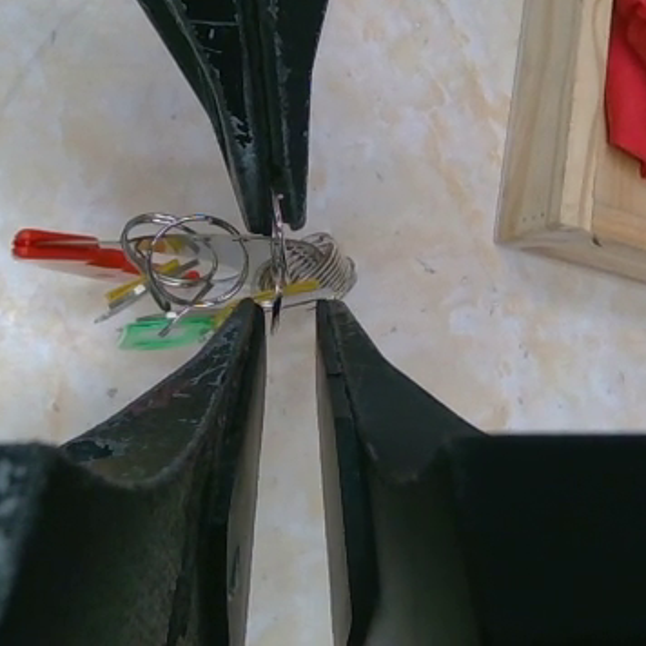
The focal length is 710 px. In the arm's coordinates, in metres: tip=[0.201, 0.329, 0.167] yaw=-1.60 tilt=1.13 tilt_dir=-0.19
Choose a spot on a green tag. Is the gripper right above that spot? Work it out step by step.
Green tag: at (140, 334)
Where the gripper would land: (178, 349)
Gap right in the picture ≈ -0.016 m
Gap up in the picture ≈ 0.005 m
Picture right, in the arm's axes = (cos(yaw), sin(yaw)) = (cos(-1.60), sin(-1.60)) = (-0.029, -1.000)
Picture up, in the arm's axes = (-sin(yaw), cos(yaw)) = (1.000, -0.029)
Move = gap right * picture right + gap up * picture up = -0.016 * (-0.029, -1.000) + 0.005 * (1.000, -0.029) = (0.005, 0.016) m
New position = tip + move = (0.201, 0.329) + (0.005, 0.016) = (0.206, 0.345) m
Length of the move = sqrt(0.005^2 + 0.016^2) = 0.017 m
Lined up (within 0.02 m)? 0.017 < 0.02, so yes
